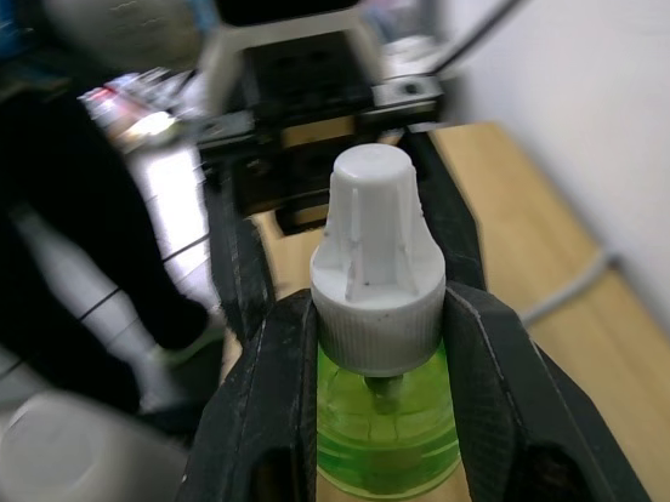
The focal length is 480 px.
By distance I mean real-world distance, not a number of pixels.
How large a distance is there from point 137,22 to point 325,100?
0.13 metres

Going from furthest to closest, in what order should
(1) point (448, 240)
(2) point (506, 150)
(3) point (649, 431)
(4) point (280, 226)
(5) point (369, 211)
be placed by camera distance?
(2) point (506, 150) > (3) point (649, 431) > (4) point (280, 226) > (1) point (448, 240) > (5) point (369, 211)

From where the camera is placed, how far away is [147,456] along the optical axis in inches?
12.70

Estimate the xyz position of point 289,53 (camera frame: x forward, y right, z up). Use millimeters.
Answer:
(135, -13, 56)

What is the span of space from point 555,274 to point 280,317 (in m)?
0.33

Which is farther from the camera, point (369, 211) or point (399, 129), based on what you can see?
point (399, 129)

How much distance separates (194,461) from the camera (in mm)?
58

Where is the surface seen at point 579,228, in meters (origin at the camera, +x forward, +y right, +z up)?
(0.405, 0.211, 0.019)

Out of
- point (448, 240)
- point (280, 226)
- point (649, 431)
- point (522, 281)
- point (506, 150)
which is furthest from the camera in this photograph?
point (506, 150)

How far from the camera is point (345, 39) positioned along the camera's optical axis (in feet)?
0.45

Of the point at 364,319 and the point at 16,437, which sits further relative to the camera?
the point at 16,437

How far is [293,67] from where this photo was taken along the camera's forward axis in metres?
0.14

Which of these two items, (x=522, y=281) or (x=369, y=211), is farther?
(x=522, y=281)

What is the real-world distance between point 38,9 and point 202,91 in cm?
15.0

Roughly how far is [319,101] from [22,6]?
7.71 inches

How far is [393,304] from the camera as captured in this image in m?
0.08

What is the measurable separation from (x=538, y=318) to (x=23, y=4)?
35.6 cm

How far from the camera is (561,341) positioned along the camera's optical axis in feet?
1.04

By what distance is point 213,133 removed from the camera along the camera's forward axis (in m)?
0.13

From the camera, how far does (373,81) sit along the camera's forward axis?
5.48 inches

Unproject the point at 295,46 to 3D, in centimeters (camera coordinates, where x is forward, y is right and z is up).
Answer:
(13.6, -1.1, 5.9)

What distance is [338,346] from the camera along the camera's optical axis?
9.1 centimetres

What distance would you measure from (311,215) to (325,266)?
0.228 ft
